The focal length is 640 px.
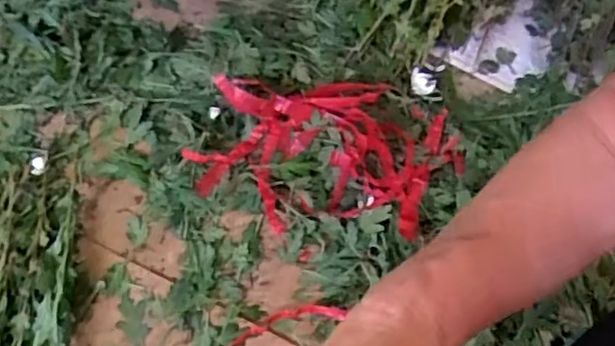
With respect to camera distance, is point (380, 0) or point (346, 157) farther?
point (380, 0)

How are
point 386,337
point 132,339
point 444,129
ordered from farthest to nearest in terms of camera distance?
point 444,129 → point 132,339 → point 386,337

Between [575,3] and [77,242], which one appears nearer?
[77,242]

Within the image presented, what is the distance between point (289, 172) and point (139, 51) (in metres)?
0.265

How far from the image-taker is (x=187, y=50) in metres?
0.837

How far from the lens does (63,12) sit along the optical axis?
0.852 m

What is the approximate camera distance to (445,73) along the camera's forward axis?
872mm

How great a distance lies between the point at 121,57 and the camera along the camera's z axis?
0.854 meters

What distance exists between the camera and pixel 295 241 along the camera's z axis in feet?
2.494

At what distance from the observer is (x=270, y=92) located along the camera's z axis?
78.9cm

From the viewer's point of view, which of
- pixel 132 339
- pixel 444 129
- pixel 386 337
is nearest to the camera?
pixel 386 337

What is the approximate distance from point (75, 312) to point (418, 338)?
548 mm

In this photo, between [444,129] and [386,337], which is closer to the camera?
[386,337]

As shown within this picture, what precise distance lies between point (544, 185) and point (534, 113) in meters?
0.542

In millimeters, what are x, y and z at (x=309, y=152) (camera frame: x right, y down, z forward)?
(3, -25, 783)

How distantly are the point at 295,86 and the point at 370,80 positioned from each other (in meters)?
0.102

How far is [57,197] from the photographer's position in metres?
0.752

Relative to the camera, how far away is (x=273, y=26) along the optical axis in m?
0.867

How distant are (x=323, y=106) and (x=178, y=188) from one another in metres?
0.203

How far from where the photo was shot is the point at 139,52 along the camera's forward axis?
846 millimetres

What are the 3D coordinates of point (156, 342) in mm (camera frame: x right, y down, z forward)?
(-169, 189, 716)

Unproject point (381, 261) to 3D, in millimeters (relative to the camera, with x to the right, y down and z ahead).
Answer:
(86, 102, 740)

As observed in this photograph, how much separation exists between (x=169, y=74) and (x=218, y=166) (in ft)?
0.487
